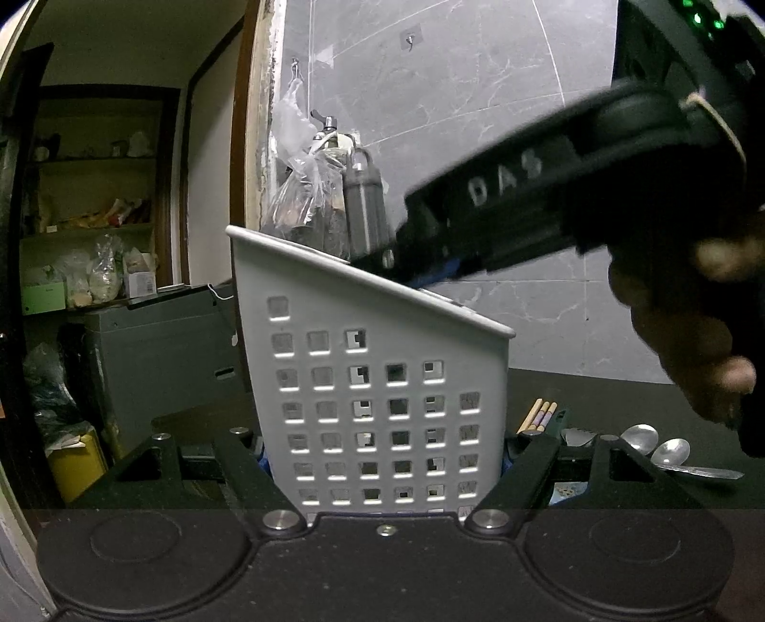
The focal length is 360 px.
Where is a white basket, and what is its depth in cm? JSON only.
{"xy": [381, 383], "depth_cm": 9.6}
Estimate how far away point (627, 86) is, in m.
0.07
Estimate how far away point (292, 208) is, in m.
0.51
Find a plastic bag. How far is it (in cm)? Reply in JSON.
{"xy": [104, 279], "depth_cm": 137.7}
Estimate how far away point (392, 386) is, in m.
0.10
